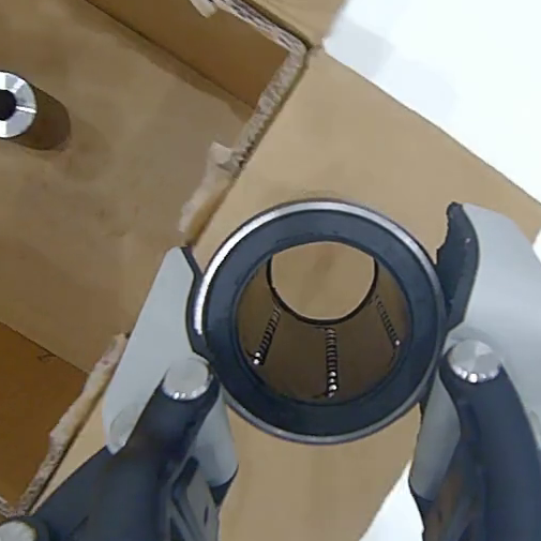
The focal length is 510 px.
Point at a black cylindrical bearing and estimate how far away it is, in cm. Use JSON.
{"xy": [337, 378], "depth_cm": 11.2}
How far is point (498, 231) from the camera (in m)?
0.106
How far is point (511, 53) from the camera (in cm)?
37.8
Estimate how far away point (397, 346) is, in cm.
10.3
